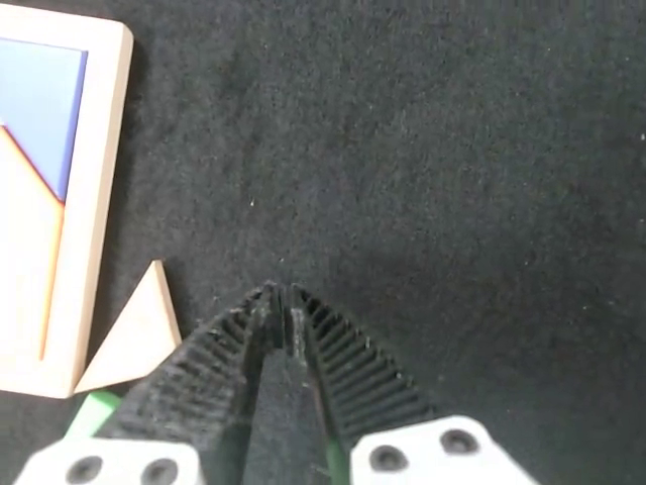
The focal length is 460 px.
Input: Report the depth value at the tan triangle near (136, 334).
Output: Somewhere near 15.8 cm.
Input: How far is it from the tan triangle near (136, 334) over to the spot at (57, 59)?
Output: About 9.8 cm.
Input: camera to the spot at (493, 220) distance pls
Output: Depth: 16.7 cm.
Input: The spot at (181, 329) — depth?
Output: Maybe 16.6 cm.
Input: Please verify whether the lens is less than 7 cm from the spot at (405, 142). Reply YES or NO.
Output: NO.
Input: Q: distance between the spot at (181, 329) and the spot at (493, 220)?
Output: The distance is about 12.0 cm.
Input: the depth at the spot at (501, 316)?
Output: It's about 16.7 cm away.
